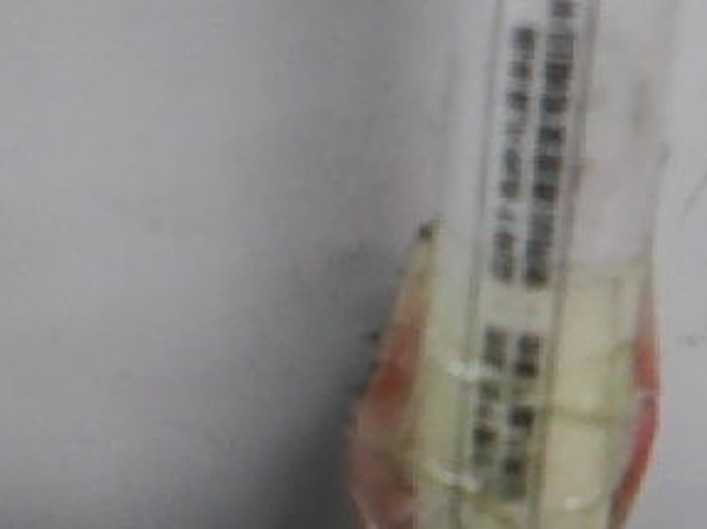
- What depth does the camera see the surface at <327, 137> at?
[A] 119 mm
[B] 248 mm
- A
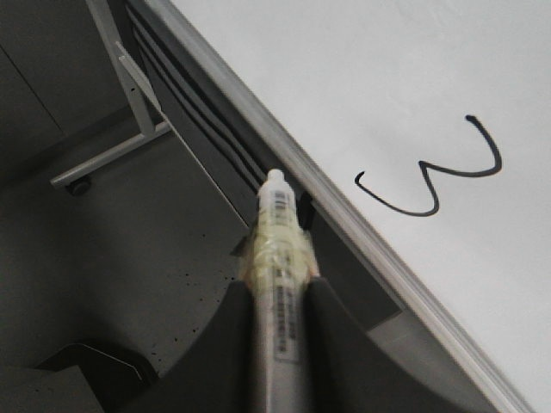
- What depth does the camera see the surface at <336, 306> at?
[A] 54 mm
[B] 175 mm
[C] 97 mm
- C
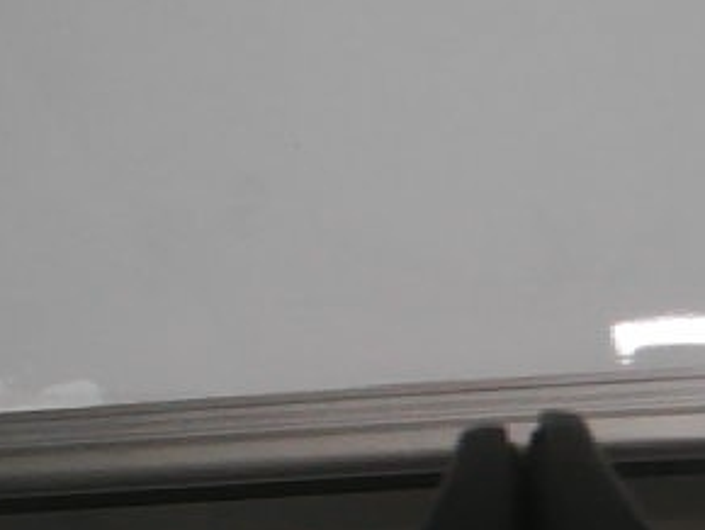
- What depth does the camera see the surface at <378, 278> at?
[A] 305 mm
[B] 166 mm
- A
